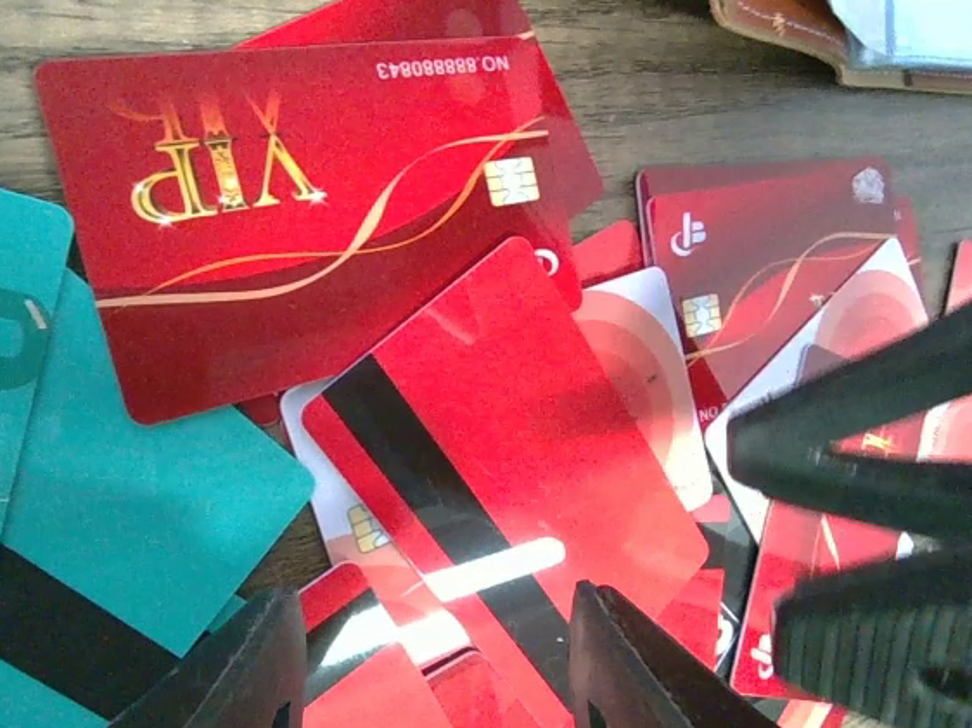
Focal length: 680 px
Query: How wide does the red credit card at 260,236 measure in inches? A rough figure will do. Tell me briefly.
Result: Somewhere near 2 in.
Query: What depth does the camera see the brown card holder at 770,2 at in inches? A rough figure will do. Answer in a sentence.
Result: It's about 5 in away.
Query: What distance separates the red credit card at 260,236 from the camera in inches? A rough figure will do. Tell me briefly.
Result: Looks like 4 in.
